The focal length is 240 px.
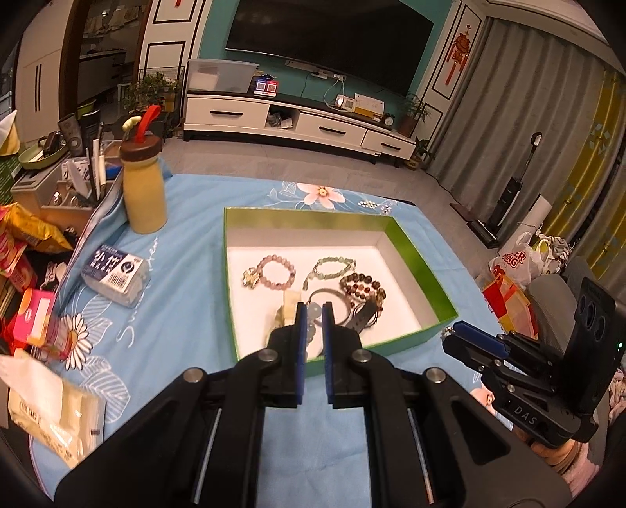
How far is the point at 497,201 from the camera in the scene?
70.02 inches

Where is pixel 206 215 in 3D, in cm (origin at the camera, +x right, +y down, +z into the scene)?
(-17.6, -5.5, 37.1)

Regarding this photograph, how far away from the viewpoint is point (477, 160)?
6.306 ft

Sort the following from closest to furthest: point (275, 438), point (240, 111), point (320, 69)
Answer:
point (275, 438), point (240, 111), point (320, 69)

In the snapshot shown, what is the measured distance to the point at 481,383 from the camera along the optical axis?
27.4 centimetres

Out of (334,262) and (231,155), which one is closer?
(334,262)

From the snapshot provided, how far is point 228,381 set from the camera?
6.4 centimetres

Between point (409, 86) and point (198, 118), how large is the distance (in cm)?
189.0

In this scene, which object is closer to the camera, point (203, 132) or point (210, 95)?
point (210, 95)

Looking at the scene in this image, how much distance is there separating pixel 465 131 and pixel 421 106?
21.92 inches

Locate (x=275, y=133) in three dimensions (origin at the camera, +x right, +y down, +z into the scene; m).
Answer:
(-0.282, -0.861, 1.644)

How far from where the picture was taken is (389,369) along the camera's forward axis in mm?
70

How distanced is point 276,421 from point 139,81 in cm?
201.5

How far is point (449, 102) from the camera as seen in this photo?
200.8 centimetres

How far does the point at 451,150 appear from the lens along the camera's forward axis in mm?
2210

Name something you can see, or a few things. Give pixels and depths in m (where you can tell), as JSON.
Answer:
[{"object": "tissue pack", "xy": [117, 274], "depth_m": 0.212}, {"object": "green box", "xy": [229, 274]}, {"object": "pale bead bracelet", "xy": [313, 313]}, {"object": "yellow bottle", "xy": [142, 195], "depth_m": 0.268}, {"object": "paper bag", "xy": [51, 414]}, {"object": "blue flowered tablecloth", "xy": [188, 313], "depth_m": 0.246}]

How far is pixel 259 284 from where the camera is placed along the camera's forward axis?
0.308m

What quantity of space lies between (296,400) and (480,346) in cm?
15.6
